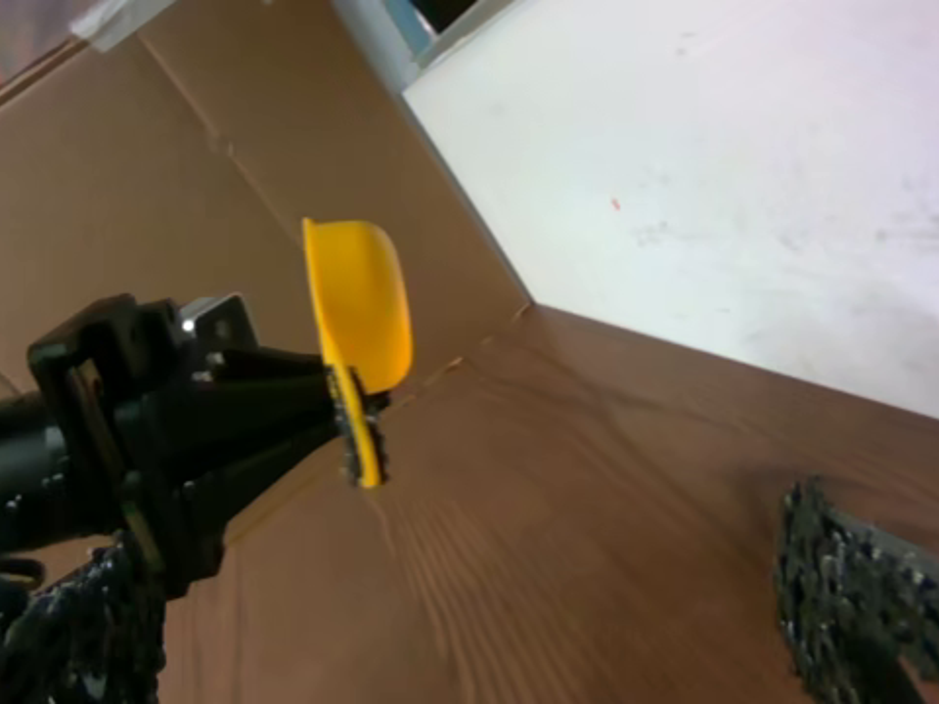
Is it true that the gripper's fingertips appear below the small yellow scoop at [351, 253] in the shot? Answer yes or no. Yes.
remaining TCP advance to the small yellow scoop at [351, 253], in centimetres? About 12.9 centimetres.
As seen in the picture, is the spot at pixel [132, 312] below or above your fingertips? Above.
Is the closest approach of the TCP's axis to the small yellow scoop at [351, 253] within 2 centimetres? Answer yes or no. No.
